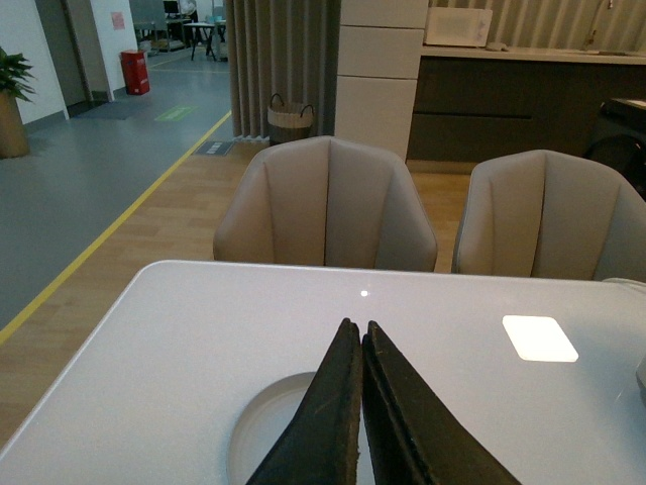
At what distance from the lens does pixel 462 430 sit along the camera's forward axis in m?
0.07

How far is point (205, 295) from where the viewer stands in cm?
70.7

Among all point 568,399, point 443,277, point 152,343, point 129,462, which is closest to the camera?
point 129,462

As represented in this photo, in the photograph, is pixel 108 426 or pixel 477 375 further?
pixel 477 375

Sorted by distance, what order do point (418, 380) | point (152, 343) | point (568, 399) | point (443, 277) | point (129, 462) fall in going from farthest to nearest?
point (443, 277), point (152, 343), point (568, 399), point (129, 462), point (418, 380)

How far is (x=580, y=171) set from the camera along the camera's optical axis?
0.89m

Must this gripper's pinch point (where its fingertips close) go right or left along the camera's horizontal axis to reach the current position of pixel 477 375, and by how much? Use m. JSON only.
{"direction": "right", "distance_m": 0.207}

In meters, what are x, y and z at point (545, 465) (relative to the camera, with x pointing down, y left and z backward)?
(0.242, -0.249, -0.445)

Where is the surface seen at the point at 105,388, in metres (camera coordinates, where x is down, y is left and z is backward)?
(0.183, 0.284, -0.523)

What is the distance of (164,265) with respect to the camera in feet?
2.60

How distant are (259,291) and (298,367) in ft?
0.68

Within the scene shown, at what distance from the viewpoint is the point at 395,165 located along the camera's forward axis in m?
0.89

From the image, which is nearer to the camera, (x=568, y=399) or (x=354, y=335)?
(x=354, y=335)

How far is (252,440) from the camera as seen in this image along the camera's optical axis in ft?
1.49

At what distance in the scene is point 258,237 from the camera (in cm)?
88.6

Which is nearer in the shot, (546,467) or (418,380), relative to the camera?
(418,380)

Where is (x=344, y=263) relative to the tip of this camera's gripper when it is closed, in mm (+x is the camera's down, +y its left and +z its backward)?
(13, -43, -845)

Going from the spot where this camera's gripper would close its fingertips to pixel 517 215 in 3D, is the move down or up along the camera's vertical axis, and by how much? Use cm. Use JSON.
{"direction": "up", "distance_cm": 9.4}

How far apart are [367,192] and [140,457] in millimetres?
653

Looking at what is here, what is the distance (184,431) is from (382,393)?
1.531 feet

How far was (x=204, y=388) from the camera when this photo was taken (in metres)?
0.52

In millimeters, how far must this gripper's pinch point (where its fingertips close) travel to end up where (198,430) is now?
441

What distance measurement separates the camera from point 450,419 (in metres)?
0.07

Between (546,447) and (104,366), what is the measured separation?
0.58m

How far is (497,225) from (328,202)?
378mm

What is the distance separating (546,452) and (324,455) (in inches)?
20.37

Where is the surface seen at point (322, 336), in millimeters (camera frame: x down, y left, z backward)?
(136, 0, -619)
